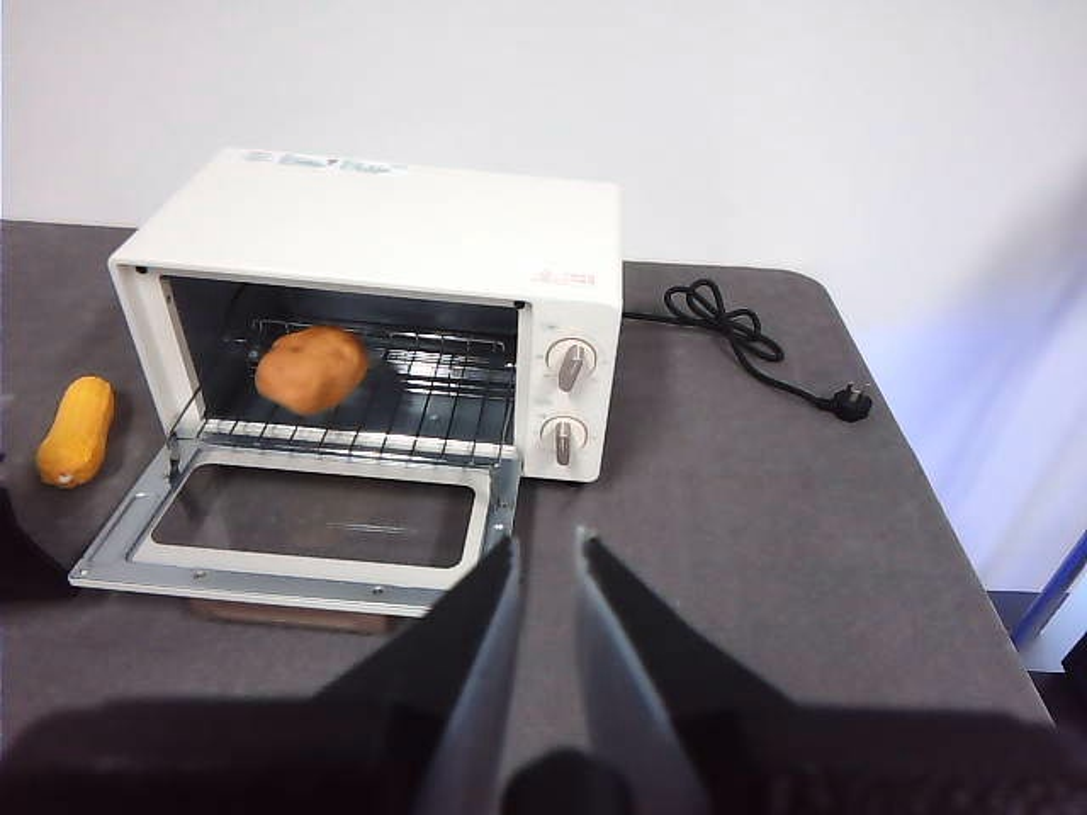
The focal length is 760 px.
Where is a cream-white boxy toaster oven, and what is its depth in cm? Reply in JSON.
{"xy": [478, 281], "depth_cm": 54.5}
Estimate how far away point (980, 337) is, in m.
1.126
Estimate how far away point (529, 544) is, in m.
0.628
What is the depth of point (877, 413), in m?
0.808
